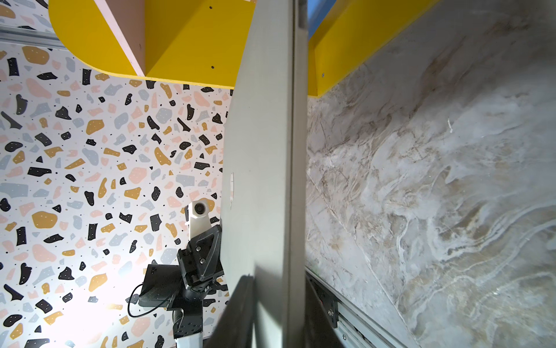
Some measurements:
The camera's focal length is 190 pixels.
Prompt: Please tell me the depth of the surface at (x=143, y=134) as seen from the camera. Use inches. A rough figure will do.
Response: About 29 inches from the camera.

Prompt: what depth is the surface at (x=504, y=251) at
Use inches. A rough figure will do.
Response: The depth is 8 inches.

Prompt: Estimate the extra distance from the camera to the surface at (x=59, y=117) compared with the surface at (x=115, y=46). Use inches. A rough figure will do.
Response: by 12 inches

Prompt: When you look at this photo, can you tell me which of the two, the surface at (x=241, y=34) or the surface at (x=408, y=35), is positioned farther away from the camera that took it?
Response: The surface at (x=241, y=34) is farther.

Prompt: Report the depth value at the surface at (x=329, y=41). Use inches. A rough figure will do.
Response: Looks like 18 inches.

